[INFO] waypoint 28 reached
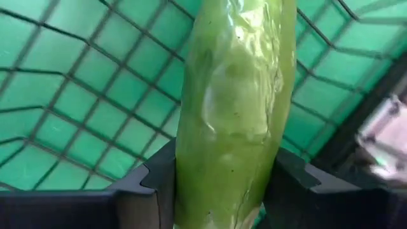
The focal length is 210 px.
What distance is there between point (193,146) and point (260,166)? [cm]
2.5cm
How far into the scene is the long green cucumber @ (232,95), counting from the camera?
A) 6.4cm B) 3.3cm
A) 6.4cm
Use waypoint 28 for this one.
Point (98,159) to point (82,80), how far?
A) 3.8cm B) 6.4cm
B) 6.4cm
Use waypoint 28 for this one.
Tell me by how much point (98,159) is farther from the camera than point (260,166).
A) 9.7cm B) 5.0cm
A) 9.7cm
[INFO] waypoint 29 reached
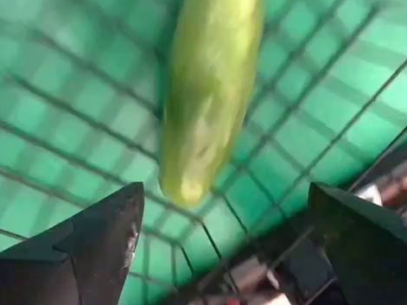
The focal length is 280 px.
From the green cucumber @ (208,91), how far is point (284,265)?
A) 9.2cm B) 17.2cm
B) 17.2cm
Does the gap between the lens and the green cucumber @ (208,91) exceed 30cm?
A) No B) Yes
A) No
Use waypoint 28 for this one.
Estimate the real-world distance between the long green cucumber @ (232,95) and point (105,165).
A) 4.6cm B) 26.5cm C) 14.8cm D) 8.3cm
C) 14.8cm
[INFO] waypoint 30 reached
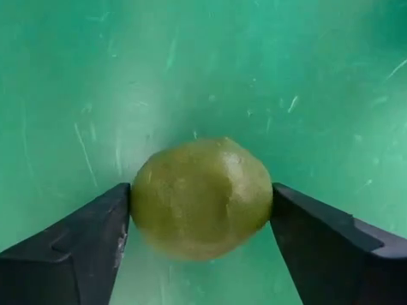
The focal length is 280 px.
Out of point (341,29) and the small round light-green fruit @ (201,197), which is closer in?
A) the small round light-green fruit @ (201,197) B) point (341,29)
A) the small round light-green fruit @ (201,197)
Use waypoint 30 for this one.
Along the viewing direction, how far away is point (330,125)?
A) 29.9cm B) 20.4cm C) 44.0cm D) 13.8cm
D) 13.8cm
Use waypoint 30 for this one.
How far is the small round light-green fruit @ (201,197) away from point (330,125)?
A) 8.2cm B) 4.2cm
A) 8.2cm
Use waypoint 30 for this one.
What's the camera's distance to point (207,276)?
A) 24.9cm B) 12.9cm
B) 12.9cm
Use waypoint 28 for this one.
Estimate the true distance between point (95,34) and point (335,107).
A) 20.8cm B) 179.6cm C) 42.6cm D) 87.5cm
A) 20.8cm
